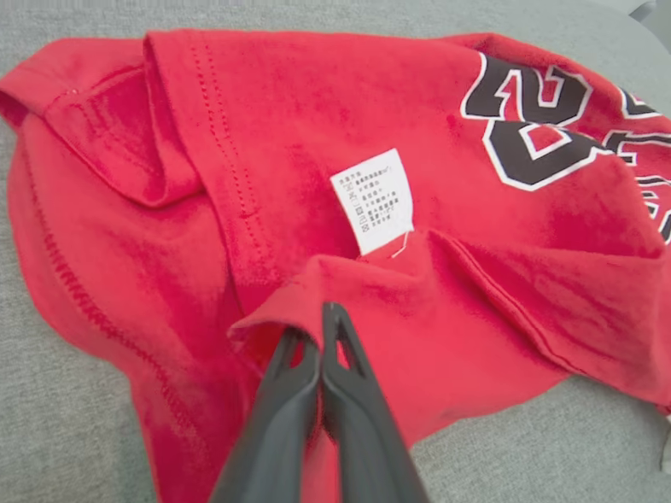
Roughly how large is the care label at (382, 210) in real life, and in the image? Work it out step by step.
Real span ≈ 3.1 cm
Opposite edges: (362, 162), (394, 238)
Span in the image = √((394 − 362)² + (238 − 162)²) = 82 px
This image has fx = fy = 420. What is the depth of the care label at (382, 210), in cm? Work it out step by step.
Depth = focal length × real span / span in the image = 420 × 3.1 / 82 = 15.9 cm
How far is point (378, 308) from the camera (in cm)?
15.0
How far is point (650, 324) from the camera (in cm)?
17.7
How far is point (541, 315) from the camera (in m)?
0.19
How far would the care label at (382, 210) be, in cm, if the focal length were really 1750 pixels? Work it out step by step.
Depth = focal length × real span / span in the image = 1750 × 3.1 / 82 = 66.2 cm
